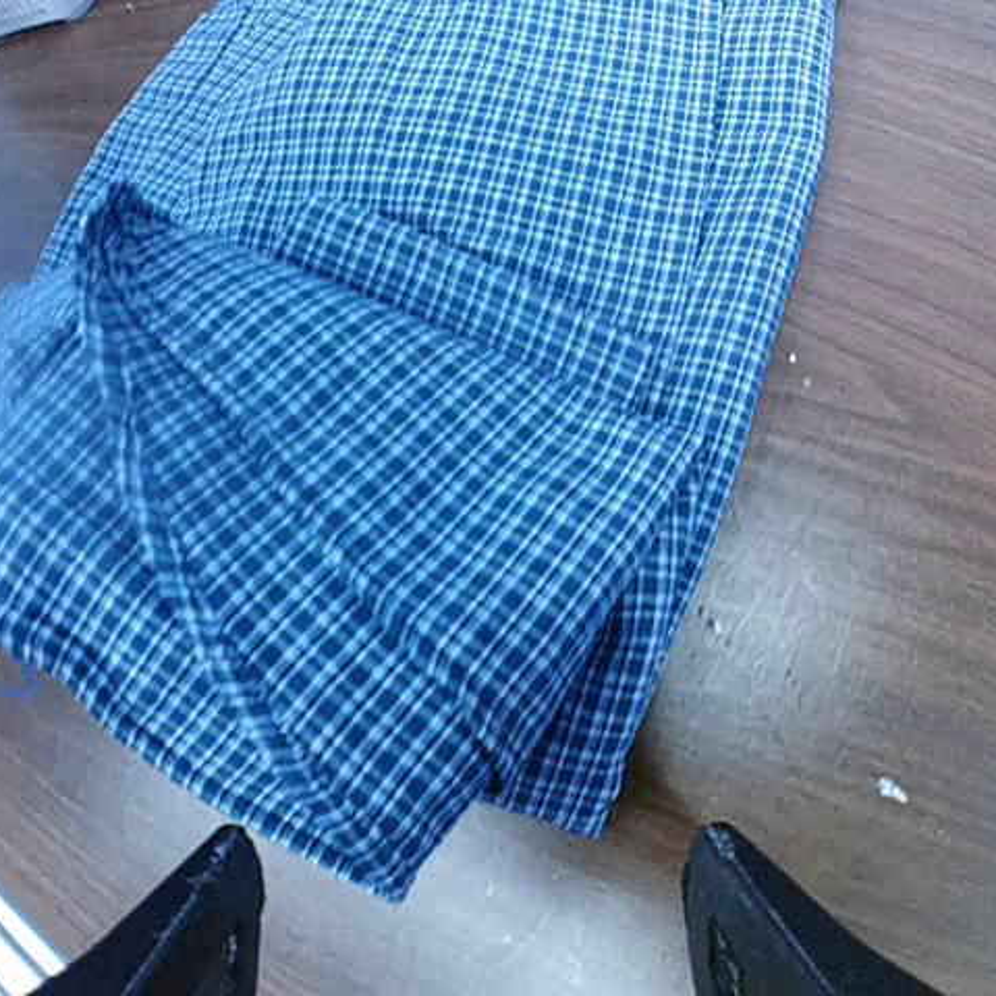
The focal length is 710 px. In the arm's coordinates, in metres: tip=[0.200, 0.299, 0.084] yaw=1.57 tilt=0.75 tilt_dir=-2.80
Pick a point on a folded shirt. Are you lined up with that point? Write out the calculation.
Folded shirt: pixel (391, 416)
Spot straight below the gripper: (553, 807)
Error right in the image: about -0.023 m
Error up in the image: about 0.083 m
Image right, in the arm's axes = (cos(yaw), sin(yaw)) = (cos(1.57), sin(1.57)) = (0.001, 1.000)
Image up, in the arm's axes = (-sin(yaw), cos(yaw)) = (-1.000, 0.001)
Move = error right * image right + error up * image up = -0.023 * (0.001, 1.000) + 0.083 * (-1.000, 0.001) = (-0.083, -0.023) m
New position = tip + move = (0.200, 0.299) + (-0.083, -0.023) = (0.117, 0.276) m
Distance to move = sqrt((-0.083)^2 + (-0.023)^2) = 0.086 m
Lined up (within 0.02 m)? 0.086 >= 0.02, so no
